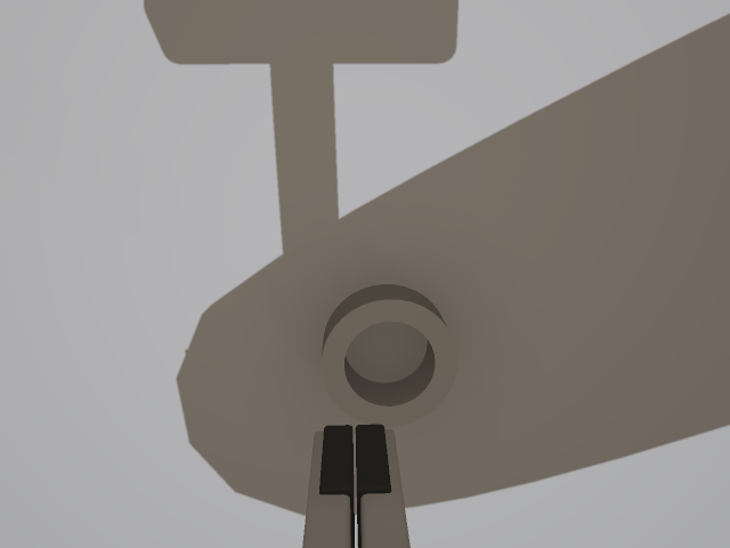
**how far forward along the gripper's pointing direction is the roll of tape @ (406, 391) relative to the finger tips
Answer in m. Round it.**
around 0.05 m

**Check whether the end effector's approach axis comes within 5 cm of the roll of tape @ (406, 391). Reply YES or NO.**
YES

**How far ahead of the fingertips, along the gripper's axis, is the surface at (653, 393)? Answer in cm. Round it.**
around 6 cm

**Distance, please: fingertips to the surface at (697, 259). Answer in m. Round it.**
around 0.15 m

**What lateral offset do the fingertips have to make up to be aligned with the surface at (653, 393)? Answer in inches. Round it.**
right by 5 in

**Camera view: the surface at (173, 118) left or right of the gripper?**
left

